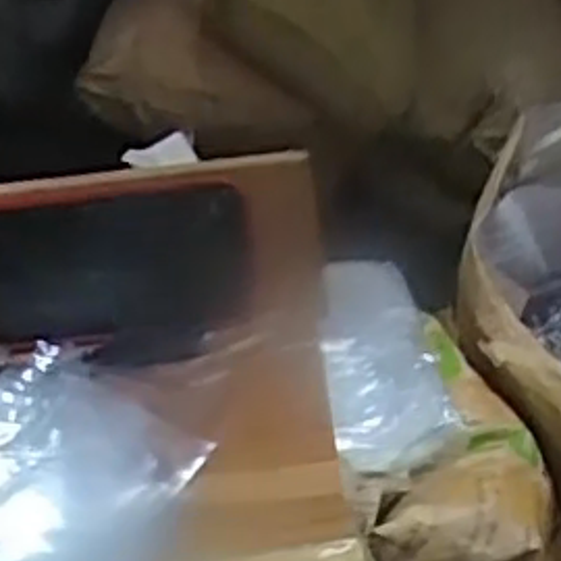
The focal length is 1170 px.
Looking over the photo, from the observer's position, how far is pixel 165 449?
54.1 centimetres

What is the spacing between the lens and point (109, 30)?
5.799 feet

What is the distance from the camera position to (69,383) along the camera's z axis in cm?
55.7

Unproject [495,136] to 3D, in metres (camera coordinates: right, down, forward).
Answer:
(0.307, -0.204, 1.674)

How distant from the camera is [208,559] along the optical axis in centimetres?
48.3

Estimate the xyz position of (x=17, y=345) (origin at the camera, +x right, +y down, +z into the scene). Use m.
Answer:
(-0.136, 0.035, 0.615)

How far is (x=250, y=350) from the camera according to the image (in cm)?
61.0

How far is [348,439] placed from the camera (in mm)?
774

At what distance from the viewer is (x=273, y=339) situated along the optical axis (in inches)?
24.17

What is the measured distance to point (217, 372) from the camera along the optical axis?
59.6 cm

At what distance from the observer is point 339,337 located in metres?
0.84

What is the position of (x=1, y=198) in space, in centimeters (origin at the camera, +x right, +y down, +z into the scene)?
(-14.1, -4.0, 60.7)
